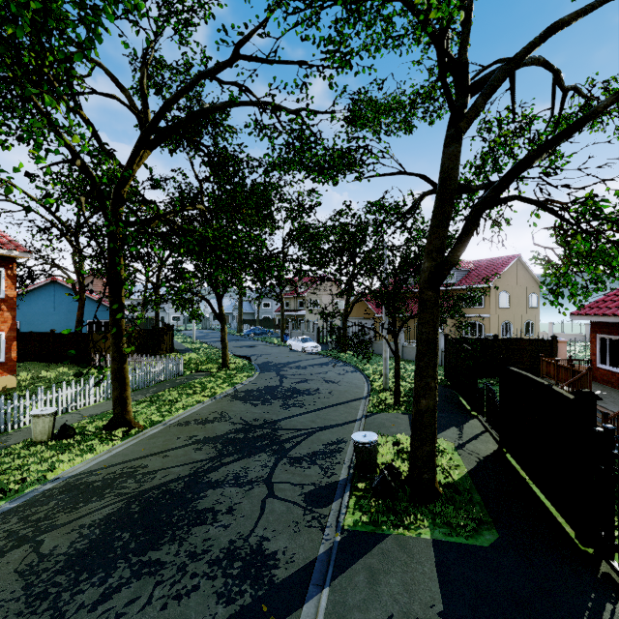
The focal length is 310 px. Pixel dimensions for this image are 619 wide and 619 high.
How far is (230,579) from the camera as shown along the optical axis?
4785 mm

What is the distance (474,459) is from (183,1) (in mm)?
15071

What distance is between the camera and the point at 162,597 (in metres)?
4.49

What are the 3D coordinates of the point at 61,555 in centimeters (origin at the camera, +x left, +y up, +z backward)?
(421, -417, -525)

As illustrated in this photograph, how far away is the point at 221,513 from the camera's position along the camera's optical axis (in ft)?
20.8

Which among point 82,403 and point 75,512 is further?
point 82,403

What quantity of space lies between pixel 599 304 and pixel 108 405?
21.3 m

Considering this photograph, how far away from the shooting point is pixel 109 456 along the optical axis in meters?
8.82

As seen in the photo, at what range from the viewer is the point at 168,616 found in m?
4.21

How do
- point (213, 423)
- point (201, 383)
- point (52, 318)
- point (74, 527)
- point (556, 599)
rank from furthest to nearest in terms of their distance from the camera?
point (52, 318), point (201, 383), point (213, 423), point (74, 527), point (556, 599)

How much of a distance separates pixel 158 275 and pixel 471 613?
109 ft

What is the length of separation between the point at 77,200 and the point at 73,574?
675cm

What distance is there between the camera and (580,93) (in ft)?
34.3

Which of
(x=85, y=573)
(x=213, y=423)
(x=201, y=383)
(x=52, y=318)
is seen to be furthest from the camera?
(x=52, y=318)

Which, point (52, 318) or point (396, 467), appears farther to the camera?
point (52, 318)

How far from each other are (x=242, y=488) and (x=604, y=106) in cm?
964

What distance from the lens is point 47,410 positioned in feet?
31.4

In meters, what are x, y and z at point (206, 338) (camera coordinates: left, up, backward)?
(14.59, -4.18, -43.84)

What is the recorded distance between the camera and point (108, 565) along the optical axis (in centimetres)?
504

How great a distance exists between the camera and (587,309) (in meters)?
13.4

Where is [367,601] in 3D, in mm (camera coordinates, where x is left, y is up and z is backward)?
(-819, -4152, -4406)

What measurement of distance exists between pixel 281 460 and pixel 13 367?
49.7 feet

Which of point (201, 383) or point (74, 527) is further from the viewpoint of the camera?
point (201, 383)
